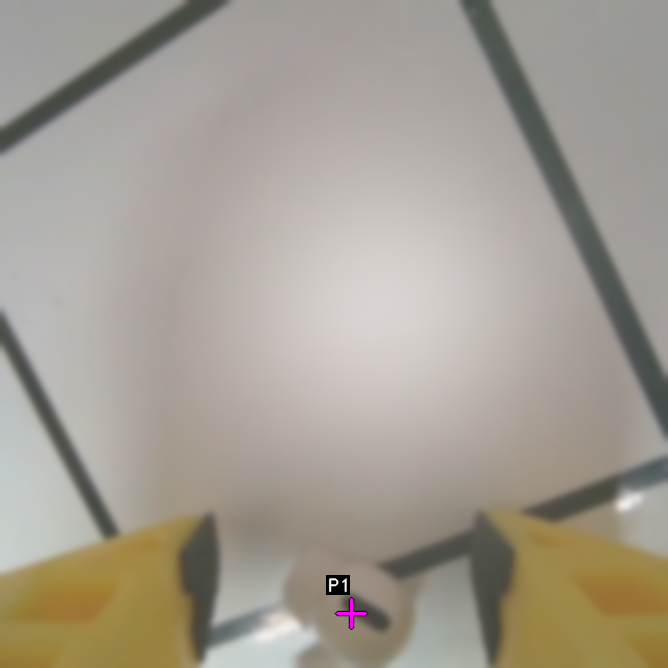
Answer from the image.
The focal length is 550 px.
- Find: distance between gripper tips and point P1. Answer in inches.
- 0.5 in
